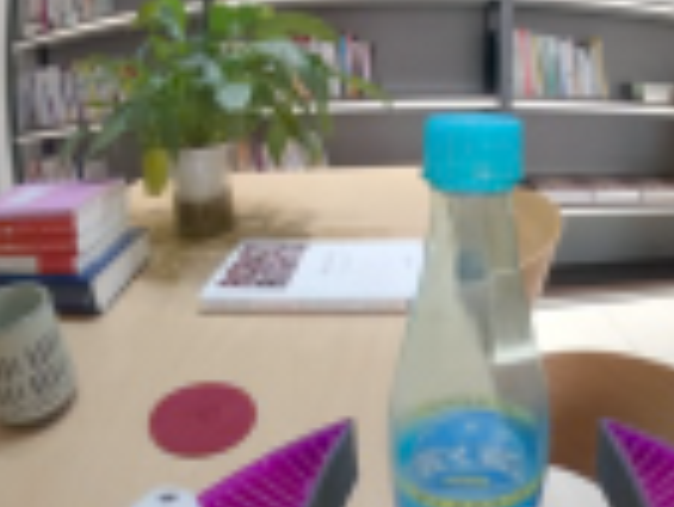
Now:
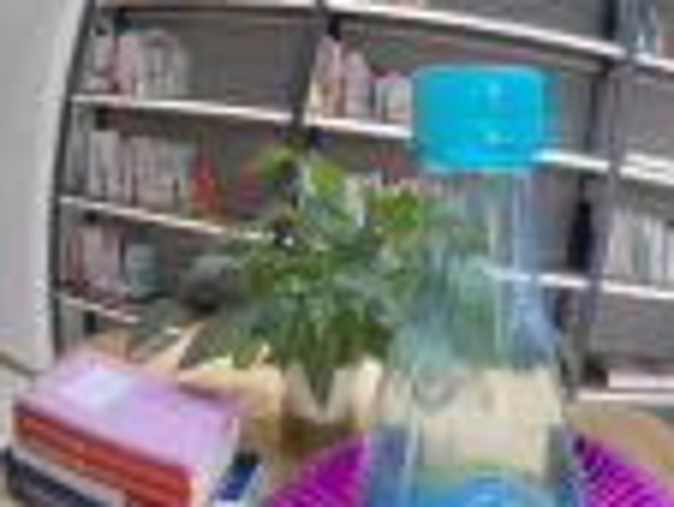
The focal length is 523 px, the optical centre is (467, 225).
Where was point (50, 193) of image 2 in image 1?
[8, 139]
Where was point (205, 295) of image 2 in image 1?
hidden
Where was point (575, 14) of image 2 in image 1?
out of view
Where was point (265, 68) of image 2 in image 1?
out of view
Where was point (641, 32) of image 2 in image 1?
out of view
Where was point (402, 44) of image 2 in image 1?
out of view
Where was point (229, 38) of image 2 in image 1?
out of view
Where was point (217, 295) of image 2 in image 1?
hidden
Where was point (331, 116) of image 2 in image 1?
out of view
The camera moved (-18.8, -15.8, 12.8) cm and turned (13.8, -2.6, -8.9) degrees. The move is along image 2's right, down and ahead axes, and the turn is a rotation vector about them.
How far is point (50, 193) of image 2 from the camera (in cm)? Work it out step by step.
Same point in image 1: (8, 139)
Lens distortion: too large to triangulate
Estimated depth ≈ 165.0 cm
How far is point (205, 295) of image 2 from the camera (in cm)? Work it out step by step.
Same point in image 1: hidden, so can't triangulate
Estimated depth ≈ 203.2 cm
